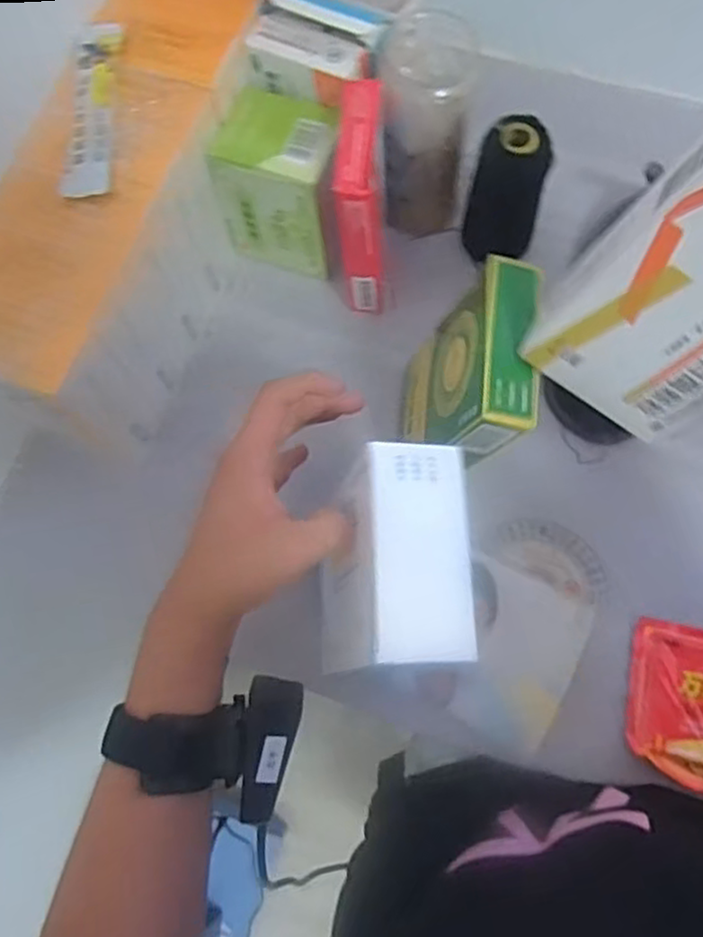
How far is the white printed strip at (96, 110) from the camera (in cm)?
42.8
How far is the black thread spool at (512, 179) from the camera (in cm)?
50.6
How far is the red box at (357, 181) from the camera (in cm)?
48.2
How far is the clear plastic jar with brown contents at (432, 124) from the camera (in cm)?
49.8
